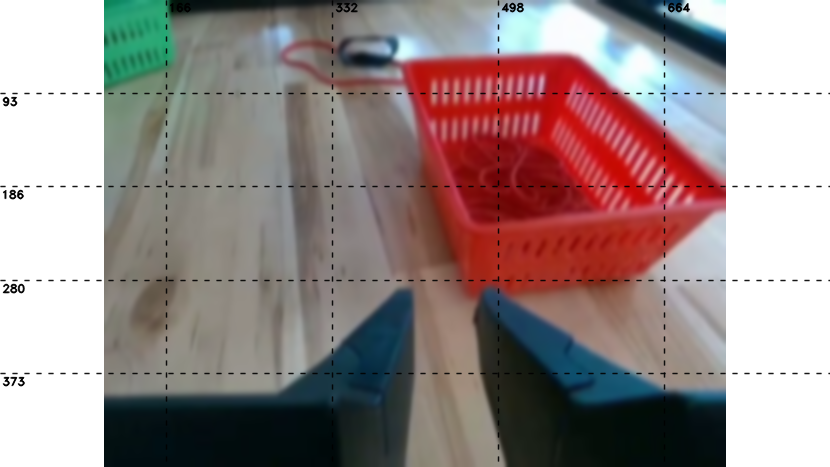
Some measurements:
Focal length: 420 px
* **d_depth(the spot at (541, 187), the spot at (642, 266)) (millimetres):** 50
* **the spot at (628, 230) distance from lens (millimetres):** 164
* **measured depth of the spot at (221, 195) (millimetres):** 247
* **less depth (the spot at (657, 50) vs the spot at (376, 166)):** spot at (376, 166)
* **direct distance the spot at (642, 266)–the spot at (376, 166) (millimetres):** 162
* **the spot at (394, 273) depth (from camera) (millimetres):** 207
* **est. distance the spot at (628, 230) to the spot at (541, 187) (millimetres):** 84
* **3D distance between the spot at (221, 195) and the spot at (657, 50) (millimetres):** 436
